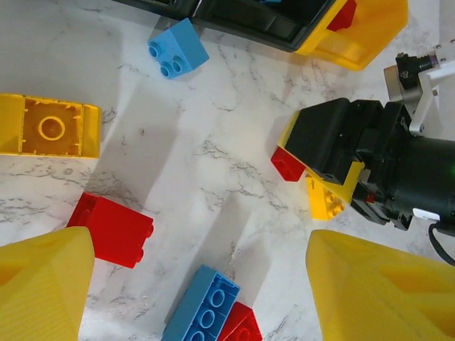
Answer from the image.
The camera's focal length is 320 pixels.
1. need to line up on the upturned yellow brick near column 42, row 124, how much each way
About 3.4in left and 0.0in up.
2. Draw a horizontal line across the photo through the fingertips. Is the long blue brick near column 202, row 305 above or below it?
In the photo, the long blue brick near column 202, row 305 is below the fingertips.
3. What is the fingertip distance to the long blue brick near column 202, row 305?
That's about 6.4in.
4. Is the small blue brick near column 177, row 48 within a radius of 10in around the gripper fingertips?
yep
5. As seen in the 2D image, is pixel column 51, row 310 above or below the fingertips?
In the 2D image, pixel column 51, row 310 is below the fingertips.
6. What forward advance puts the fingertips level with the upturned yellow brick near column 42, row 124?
Approx. 3.3in.
